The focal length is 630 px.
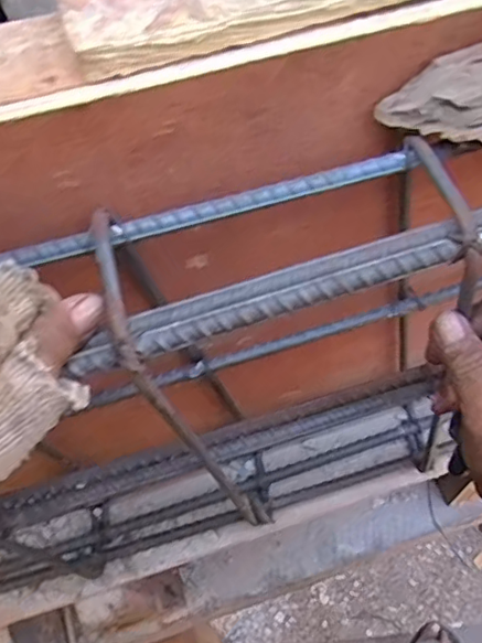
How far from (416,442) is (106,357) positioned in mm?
385

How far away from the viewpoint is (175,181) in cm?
33.7

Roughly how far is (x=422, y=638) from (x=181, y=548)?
843 mm

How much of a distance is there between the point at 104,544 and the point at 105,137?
0.389 meters

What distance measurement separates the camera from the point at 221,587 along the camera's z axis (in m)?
0.801

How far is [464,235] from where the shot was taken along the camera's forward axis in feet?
0.959

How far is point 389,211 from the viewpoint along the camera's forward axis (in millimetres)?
395

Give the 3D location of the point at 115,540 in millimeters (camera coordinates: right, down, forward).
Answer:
(-111, 196, 568)

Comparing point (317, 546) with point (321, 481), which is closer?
point (321, 481)

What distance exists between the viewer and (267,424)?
0.429m

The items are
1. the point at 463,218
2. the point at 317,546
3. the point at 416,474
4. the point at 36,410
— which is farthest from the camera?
the point at 317,546

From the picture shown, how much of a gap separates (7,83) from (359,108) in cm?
16.8

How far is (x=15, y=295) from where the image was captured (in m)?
0.274

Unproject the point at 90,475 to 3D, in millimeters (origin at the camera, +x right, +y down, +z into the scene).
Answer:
(-99, 103, 426)

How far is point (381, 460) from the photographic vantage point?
0.591m

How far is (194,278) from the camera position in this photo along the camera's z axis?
399 millimetres

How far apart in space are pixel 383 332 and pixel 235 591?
44.0 cm

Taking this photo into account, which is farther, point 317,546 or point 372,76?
point 317,546

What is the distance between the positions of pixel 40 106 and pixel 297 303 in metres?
0.142

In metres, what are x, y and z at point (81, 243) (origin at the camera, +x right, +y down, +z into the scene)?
(-0.079, -0.039, 0.324)

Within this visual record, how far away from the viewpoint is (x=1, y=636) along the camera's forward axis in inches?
24.83

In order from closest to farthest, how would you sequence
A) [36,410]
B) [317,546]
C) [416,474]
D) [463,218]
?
1. [36,410]
2. [463,218]
3. [416,474]
4. [317,546]

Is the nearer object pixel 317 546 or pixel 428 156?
pixel 428 156
